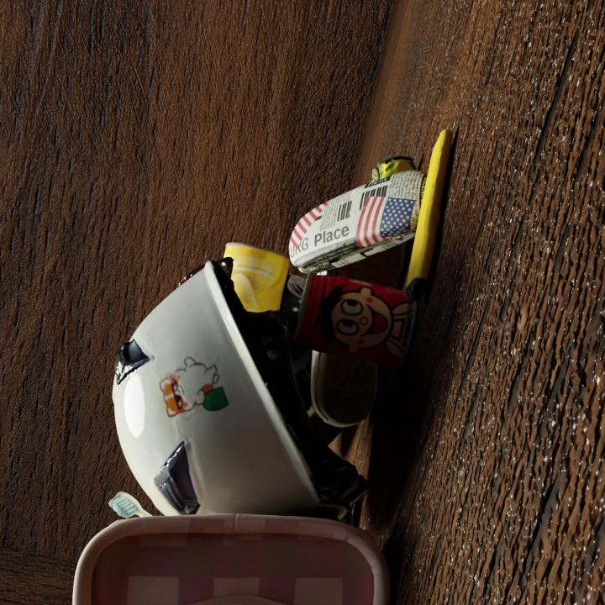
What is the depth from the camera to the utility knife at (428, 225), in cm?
61.9
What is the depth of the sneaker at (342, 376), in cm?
79.5
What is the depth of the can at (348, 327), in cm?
64.7
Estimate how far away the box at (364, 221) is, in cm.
70.2
